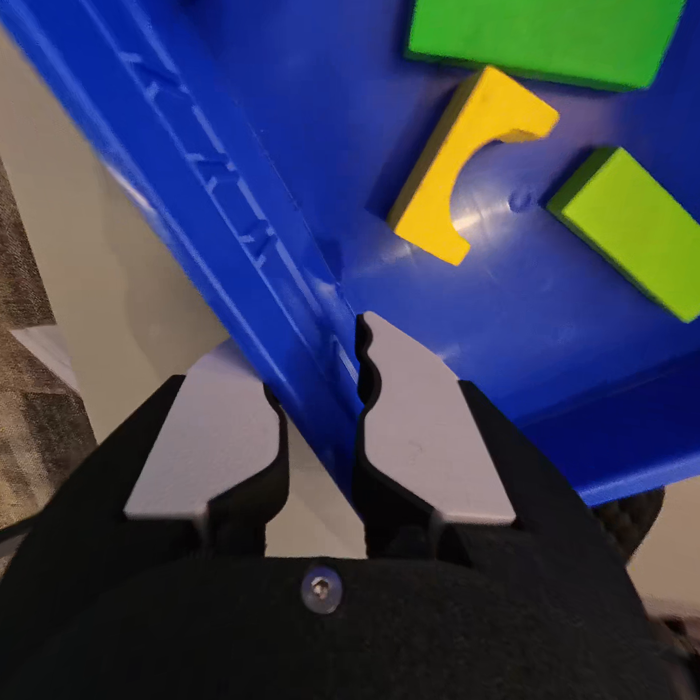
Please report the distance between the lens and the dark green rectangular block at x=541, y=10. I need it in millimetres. ~121 mm.
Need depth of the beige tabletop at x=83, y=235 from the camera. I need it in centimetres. ~16.5 cm.
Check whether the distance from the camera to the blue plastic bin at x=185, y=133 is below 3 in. Nope.
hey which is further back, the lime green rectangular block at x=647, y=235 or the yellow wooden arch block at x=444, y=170 The lime green rectangular block.
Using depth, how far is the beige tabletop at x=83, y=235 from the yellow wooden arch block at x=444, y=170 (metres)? ~0.168 m.
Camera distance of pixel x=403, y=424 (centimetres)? ~8.3 cm.
